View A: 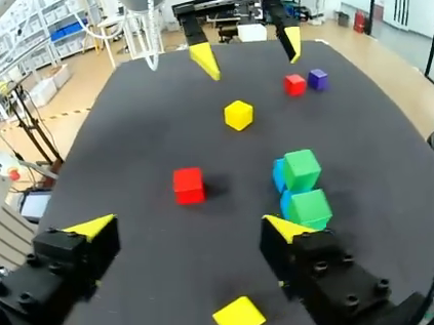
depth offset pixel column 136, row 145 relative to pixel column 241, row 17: -182.1cm
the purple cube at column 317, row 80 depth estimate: 37.8cm
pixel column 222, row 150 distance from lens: 30.8cm
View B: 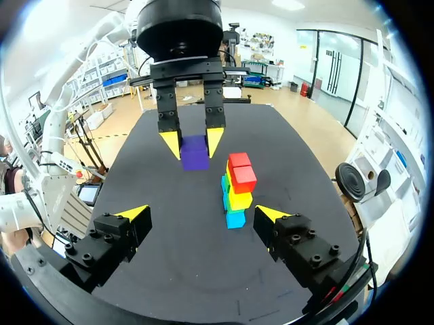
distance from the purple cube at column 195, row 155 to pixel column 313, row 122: 300.7cm
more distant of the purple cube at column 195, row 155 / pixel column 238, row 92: pixel column 238, row 92
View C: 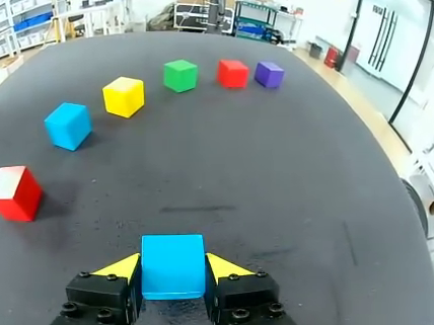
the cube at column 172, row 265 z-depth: 9.0cm
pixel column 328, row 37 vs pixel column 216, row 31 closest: pixel column 216, row 31
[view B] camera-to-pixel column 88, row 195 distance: 70.2cm
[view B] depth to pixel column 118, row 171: 36.8cm
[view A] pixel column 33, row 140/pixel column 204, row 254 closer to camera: pixel column 204, row 254
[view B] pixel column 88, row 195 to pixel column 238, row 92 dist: 257.2cm
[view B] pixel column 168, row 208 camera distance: 28.9cm
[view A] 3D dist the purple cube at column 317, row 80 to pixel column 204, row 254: 37.2cm
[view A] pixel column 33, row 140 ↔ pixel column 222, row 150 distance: 155.5cm
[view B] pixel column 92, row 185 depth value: 77.4cm
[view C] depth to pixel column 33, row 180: 11.4cm
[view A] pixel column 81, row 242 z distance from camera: 6.5cm
